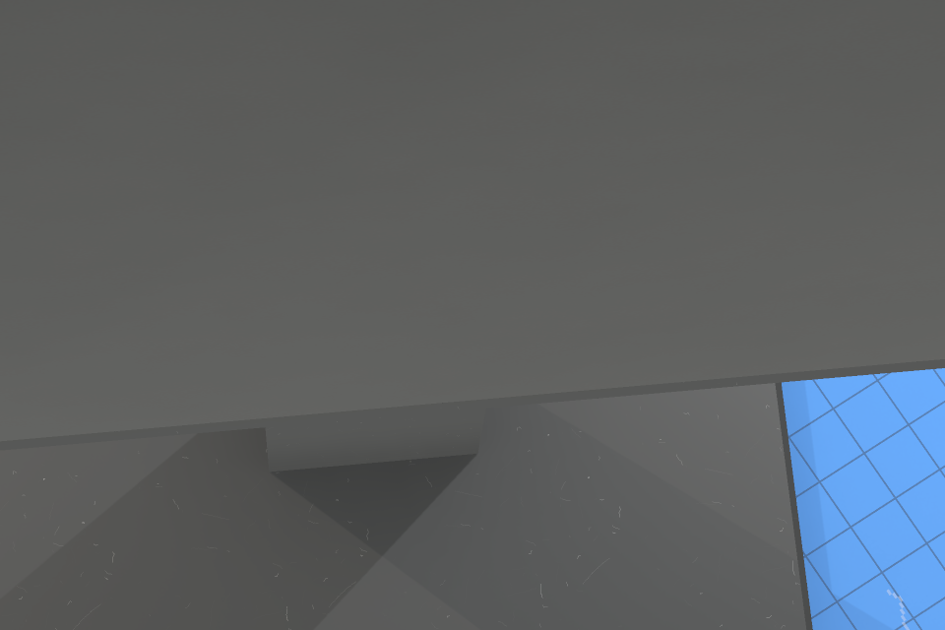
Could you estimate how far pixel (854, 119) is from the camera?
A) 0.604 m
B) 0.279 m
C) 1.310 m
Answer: A
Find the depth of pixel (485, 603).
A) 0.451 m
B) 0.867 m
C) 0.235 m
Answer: B
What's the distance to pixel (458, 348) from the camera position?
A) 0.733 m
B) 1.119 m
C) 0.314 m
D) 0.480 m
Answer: A
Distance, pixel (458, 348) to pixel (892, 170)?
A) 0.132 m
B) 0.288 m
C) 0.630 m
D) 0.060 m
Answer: A
